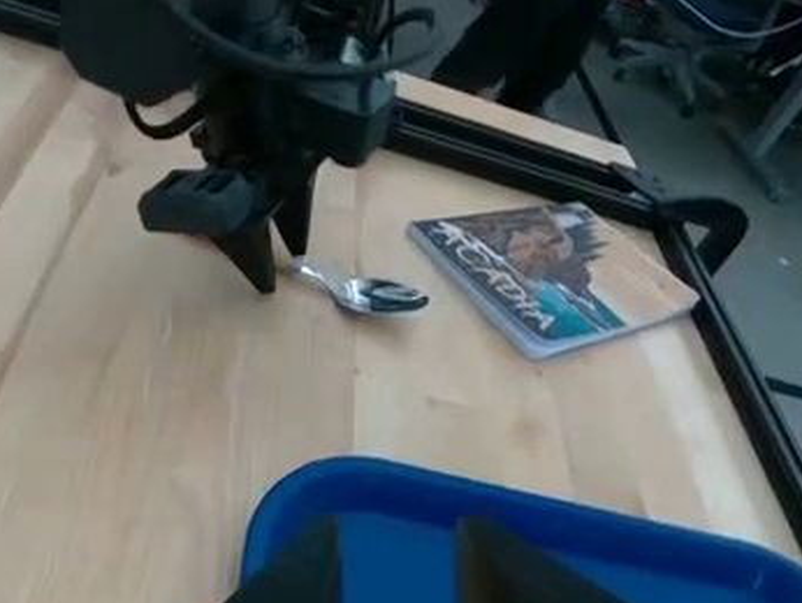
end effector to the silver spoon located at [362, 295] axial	0.395m
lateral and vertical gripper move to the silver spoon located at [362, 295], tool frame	0.015m right, 0.044m down
